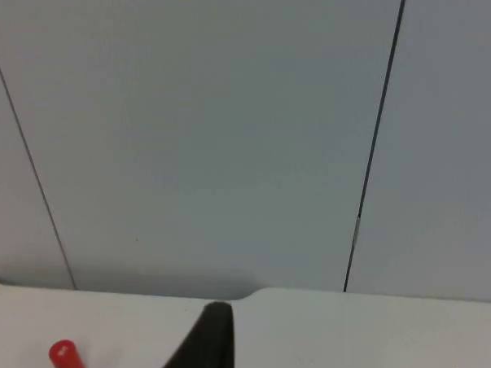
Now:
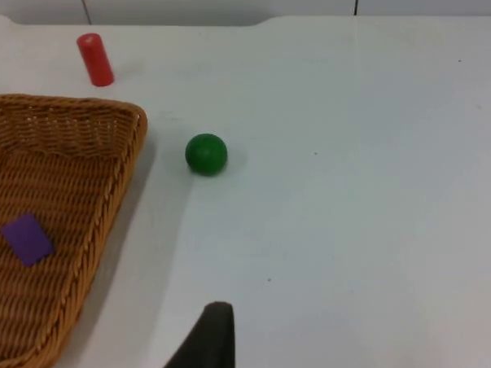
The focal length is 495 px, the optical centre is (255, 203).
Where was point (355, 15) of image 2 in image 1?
[345, 291]
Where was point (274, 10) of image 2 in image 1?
[263, 281]
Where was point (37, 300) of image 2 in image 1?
out of view
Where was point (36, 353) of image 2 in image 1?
out of view
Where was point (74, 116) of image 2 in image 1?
out of view
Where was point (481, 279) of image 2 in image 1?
out of view
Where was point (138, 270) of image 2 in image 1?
out of view
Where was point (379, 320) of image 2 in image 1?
out of view
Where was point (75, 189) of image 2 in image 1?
out of view
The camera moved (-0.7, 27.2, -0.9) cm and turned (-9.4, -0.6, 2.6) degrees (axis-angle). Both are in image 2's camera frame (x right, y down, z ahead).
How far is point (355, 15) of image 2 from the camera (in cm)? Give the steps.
Same point in image 1: (345, 291)
Lens distortion: small
With the camera's turn undone = (345, 291) rotated by (9.4, 0.6, -2.6) degrees = (351, 205)
Parallax in y = 205 - 15 = 190 px
Pixels from centre = 205 - 203 = 2 px
Depth = (focal length * move down - pixels from centre * move ahead) / parallax = (495 * 27.2 - 2 * (-0.9)) / 190 = (13464 - (-1.8)) / 190 = 13465.8 / 190 = 70.9 cm
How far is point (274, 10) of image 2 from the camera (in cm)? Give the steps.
Same point in image 1: (263, 281)
Lens distortion: small
With the camera's turn undone = (263, 281) rotated by (9.4, 0.6, -2.6) degrees = (270, 199)
Parallax in y = 199 - 10 = 189 px
Pixels from centre = 199 - 203 = -4 px
Depth = (focal length * move down - pixels from centre * move ahead) / parallax = (495 * 27.2 - (-4) * (-0.9)) / 189 = (13464 - 3.6) / 189 = 13460.4 / 189 = 71.2 cm
